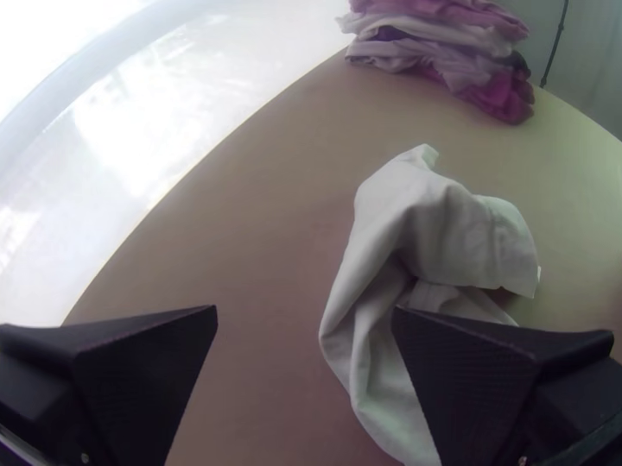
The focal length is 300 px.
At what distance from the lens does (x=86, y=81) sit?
0.29m

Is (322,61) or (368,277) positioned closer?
(368,277)

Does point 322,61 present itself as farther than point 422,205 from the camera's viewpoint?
Yes

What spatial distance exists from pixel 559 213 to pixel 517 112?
168mm

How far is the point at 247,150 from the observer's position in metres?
0.37

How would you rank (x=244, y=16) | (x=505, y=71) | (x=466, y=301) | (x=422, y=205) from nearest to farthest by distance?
(x=422, y=205) < (x=466, y=301) < (x=505, y=71) < (x=244, y=16)

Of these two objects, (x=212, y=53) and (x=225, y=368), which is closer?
(x=225, y=368)

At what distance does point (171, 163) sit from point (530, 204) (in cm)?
47.6

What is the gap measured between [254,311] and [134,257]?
167mm

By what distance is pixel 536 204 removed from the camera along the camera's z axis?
0.931ft

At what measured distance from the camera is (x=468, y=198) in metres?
0.17

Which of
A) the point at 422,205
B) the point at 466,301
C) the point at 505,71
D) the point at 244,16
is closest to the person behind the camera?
the point at 422,205

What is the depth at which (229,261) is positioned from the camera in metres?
0.29

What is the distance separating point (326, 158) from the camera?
0.35m

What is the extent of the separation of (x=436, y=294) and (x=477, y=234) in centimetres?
5.7

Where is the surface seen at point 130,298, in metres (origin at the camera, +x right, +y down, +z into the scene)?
(-0.198, 0.071, 0.278)

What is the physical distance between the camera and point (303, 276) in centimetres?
27.3

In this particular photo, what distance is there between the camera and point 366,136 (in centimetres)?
36.1

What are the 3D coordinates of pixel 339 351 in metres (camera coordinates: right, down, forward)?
(0.023, 0.091, 0.215)

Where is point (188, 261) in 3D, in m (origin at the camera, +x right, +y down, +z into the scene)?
(-0.128, 0.029, 0.294)

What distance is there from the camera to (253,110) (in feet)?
1.39

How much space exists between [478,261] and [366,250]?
86mm

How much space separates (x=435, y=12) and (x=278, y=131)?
1.020 ft
